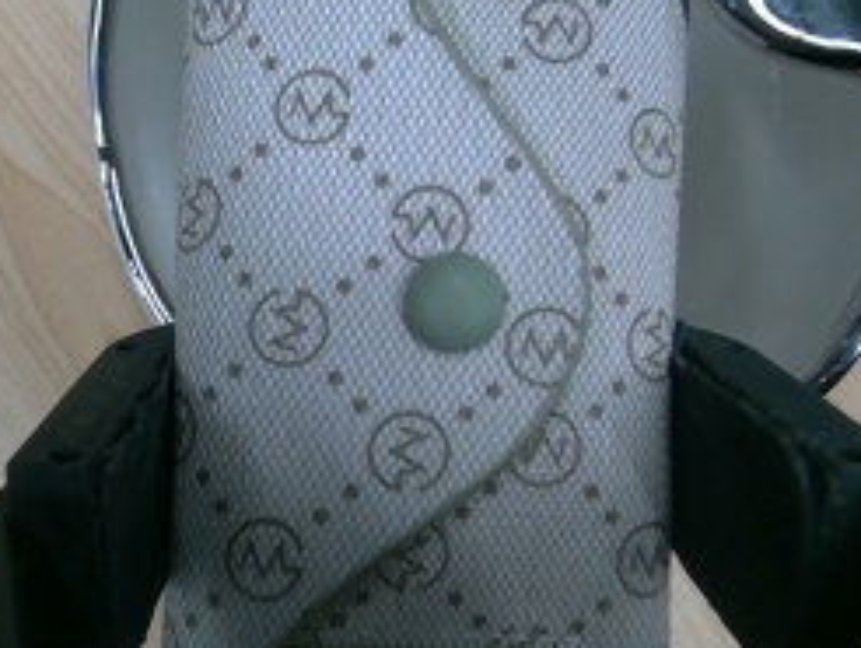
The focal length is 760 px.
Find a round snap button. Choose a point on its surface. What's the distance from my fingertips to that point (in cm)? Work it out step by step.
Where the fingertips would meet: pixel (415, 369), depth: about 11.2 cm
Round snap button: pixel (428, 281), depth: about 8.1 cm
Forward = object depth - fingertip depth = 8.1 - 11.2 = -3.1 cm
Right of the fingertips: about -0.1 cm
Down from the fingertips: about -1.1 cm
Total distance = sqrt(forward^2 + right^2 + down^2) = sqrt((-3.1)^2 + (-0.1)^2 + (-1.1)^2) = 3.3 cm
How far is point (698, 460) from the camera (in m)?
0.082
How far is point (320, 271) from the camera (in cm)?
8.2
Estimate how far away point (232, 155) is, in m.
0.083
